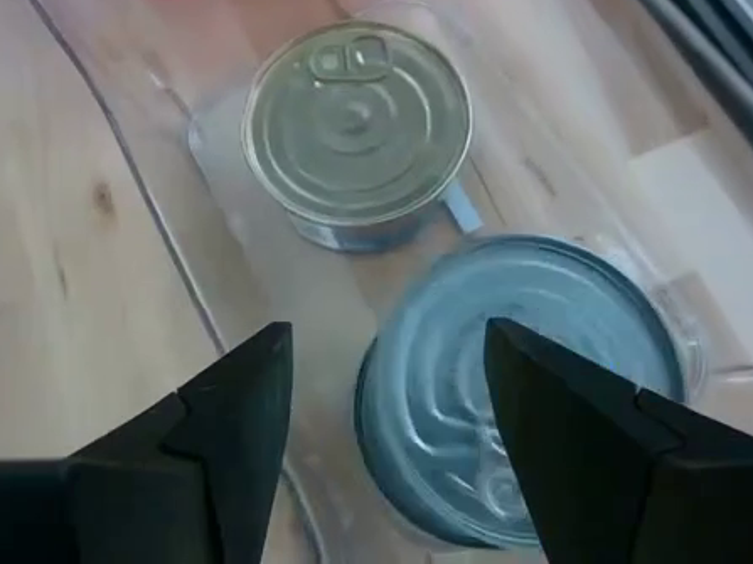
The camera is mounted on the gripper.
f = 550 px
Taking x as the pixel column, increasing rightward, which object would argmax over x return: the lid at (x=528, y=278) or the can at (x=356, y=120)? the lid
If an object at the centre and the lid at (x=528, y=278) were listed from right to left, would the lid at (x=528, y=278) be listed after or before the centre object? before
